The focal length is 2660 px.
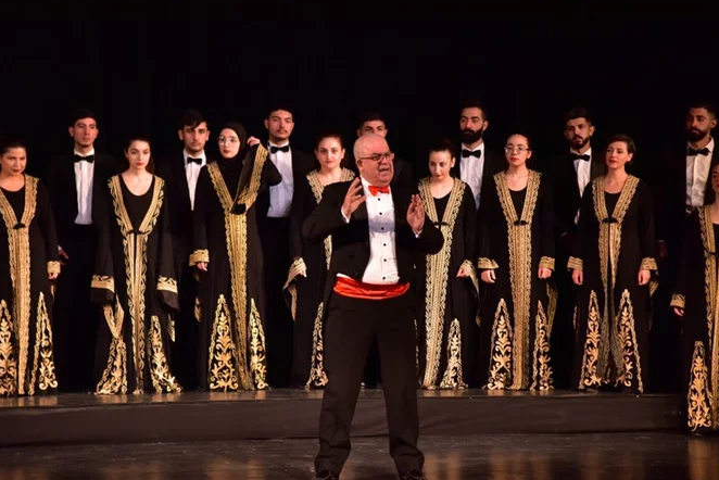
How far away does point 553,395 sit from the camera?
1291cm

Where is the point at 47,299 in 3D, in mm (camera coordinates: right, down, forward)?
(-1558, 295, 13293)

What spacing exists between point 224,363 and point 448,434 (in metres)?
1.42

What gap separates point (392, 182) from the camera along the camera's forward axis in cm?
1345

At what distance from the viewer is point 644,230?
13.3 meters

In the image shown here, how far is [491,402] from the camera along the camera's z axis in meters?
12.7

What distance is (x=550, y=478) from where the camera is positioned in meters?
10.1

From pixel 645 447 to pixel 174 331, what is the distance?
3.09 meters

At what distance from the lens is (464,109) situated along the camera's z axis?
1425cm

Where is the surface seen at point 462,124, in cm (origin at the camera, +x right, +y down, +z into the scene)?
(55, -62, 1425)

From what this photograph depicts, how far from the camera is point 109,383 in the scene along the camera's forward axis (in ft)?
43.7

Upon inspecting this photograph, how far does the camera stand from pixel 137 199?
13502mm

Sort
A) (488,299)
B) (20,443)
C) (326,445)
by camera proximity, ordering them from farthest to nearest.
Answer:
(488,299) → (20,443) → (326,445)

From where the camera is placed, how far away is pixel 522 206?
13735mm

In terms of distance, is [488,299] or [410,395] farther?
[488,299]

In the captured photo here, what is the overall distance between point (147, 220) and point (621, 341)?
2471 millimetres

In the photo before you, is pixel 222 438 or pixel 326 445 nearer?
pixel 326 445

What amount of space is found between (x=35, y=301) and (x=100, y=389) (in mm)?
546

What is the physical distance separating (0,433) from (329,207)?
2493 millimetres

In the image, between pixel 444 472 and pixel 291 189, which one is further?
pixel 291 189

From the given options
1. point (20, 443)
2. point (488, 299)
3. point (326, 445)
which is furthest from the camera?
point (488, 299)

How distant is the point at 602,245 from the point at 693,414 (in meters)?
1.11

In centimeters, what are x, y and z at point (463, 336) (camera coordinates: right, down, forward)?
(54, 50, 1377)
